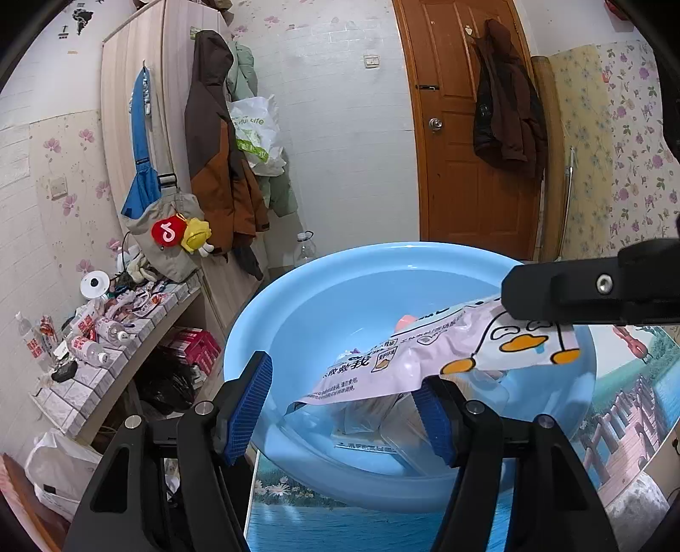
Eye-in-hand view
### What's the distance from my viewpoint to the surface at [271, 131] (metres)? Digits only.
0.921

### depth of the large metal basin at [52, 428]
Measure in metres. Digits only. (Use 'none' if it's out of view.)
none

### Find the blue basin and give the pixel. (Use 'none' if it's out of view.)
[297, 322]

